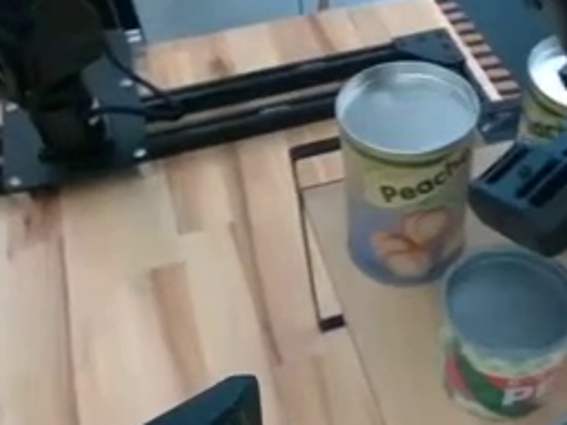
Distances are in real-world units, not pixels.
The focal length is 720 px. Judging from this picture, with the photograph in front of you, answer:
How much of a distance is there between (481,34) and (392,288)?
6.114 feet

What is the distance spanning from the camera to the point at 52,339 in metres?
0.589

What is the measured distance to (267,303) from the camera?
0.583 m

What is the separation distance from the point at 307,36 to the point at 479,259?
54.5 cm

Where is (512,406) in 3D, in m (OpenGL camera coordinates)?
(0.105, -0.089, -0.315)

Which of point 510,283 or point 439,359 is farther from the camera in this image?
point 439,359

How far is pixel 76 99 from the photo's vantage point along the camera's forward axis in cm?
67.4

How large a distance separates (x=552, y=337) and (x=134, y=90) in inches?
21.12

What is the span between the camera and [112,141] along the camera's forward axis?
703 millimetres

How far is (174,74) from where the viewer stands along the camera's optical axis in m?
0.799

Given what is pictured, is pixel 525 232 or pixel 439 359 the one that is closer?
pixel 525 232

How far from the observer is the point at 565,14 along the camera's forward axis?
0.249 metres

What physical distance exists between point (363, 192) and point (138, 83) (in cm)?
47.5

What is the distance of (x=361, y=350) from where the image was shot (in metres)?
0.367

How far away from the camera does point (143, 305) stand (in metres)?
0.599

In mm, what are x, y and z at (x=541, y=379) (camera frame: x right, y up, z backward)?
(114, -74, -302)
